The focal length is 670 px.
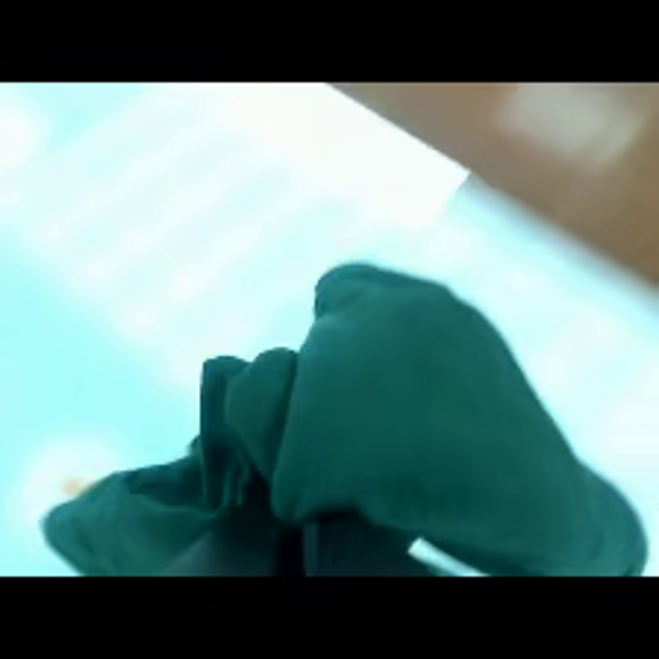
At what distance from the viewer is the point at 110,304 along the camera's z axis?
68.9 cm

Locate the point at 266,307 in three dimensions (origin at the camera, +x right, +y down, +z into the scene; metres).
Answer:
(-0.020, -0.058, 0.666)

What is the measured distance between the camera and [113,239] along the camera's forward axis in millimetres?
726

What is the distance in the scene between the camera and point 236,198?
2.407 feet

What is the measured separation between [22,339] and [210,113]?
1.121ft

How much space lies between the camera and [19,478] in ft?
2.007

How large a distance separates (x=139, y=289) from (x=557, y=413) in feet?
1.372

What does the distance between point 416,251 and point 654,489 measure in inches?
11.88

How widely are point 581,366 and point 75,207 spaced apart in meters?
0.550

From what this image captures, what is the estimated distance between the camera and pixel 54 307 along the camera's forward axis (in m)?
0.695

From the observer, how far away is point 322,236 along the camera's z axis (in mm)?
699

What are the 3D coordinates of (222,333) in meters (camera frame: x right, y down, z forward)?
(-0.062, -0.031, 0.658)

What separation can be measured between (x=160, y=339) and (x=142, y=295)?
0.058 metres

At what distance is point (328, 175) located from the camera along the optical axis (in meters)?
0.737

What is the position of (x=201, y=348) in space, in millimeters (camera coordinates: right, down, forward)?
(-82, -17, 653)

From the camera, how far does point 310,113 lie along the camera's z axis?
768 millimetres

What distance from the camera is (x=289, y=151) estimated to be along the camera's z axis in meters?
0.757

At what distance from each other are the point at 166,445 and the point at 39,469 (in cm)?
11.7
